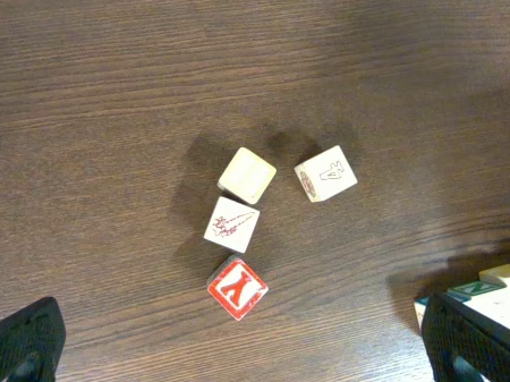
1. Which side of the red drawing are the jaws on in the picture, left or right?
right
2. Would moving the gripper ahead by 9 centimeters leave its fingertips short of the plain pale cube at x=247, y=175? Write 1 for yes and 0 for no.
1
